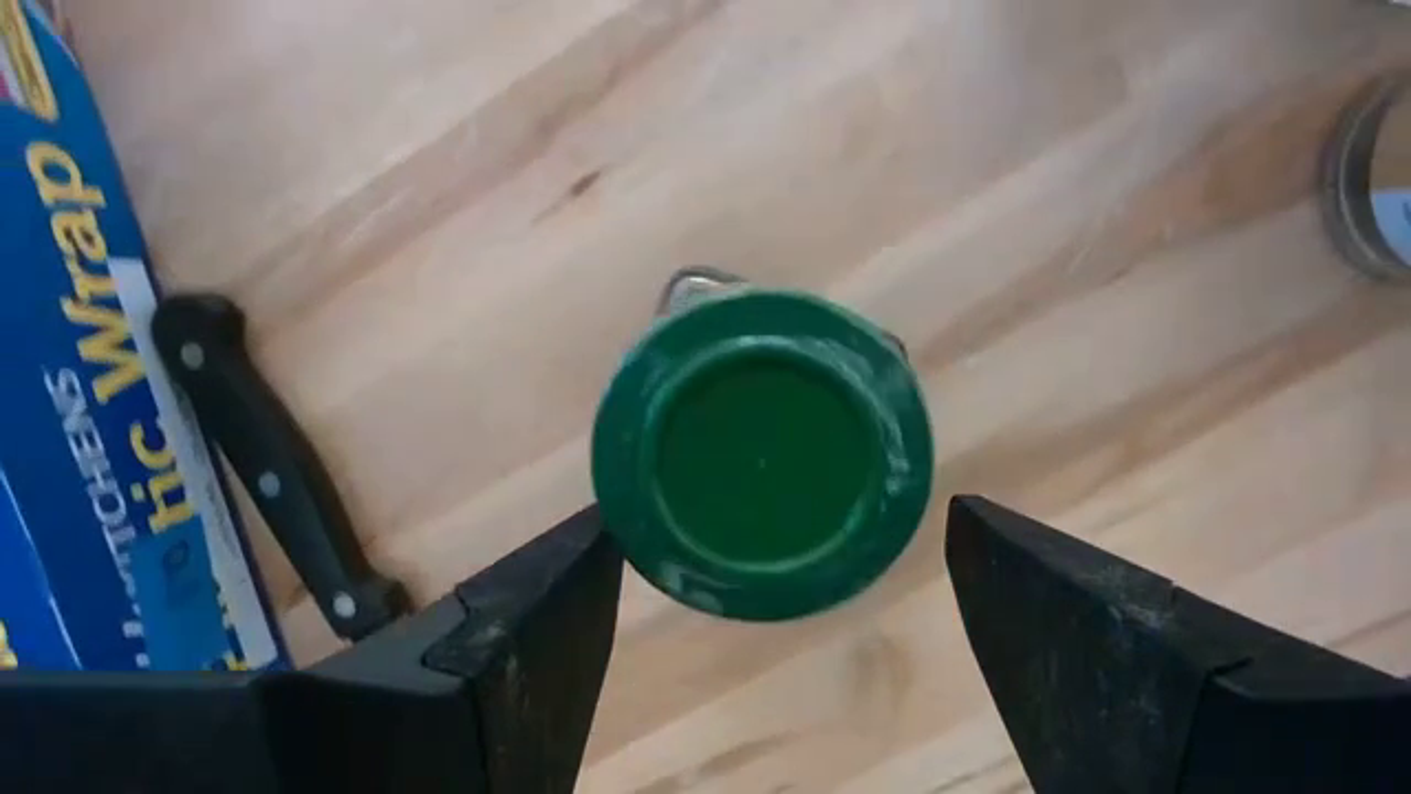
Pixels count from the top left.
the green-lidded jar at column 761, row 431 breadth ... 42 mm
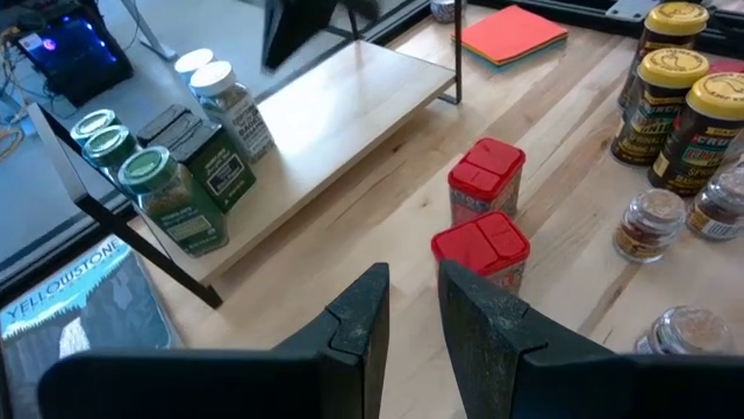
the green-lidded spice jar at column 171, row 198 breadth ... 48 mm
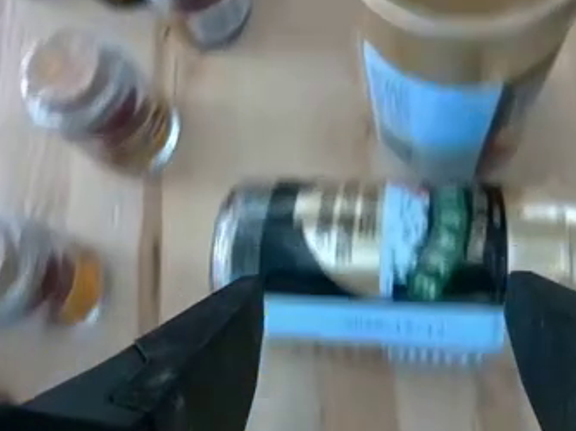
the tan-lidded jar at column 92, row 102 breadth ... 37 mm
